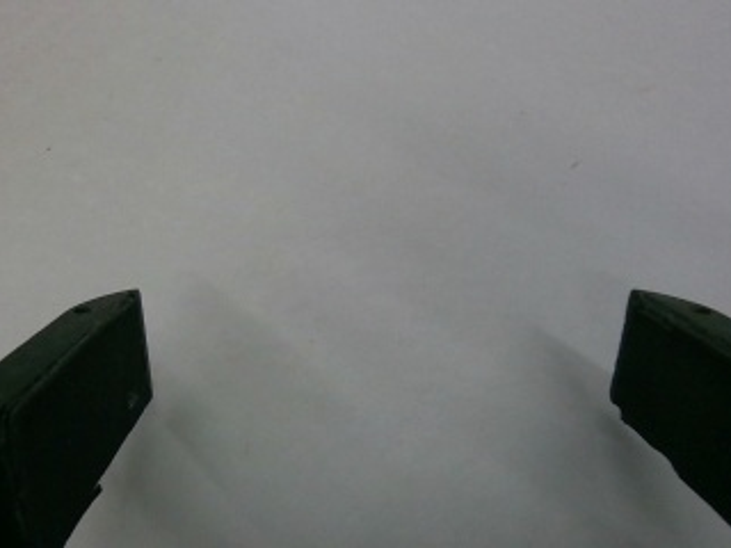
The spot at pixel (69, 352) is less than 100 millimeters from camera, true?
Yep.
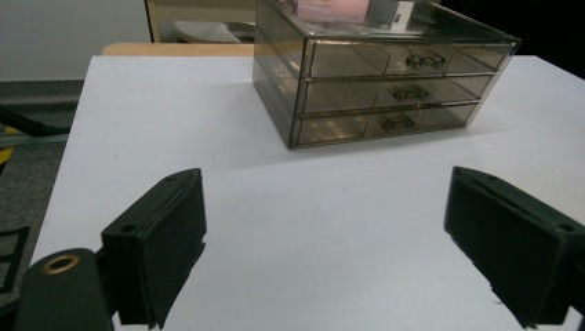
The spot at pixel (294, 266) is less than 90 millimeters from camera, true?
Nope.
